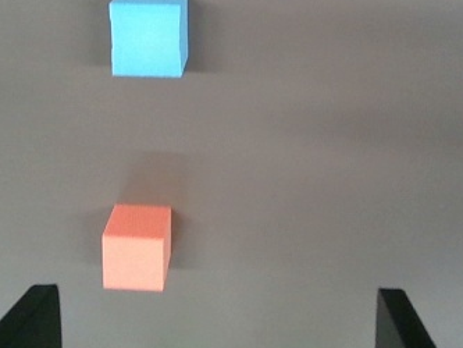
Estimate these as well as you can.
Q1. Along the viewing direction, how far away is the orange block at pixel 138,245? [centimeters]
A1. 52.4

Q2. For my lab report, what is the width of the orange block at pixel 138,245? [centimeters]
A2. 6.8

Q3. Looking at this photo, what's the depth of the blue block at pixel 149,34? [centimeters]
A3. 44.7

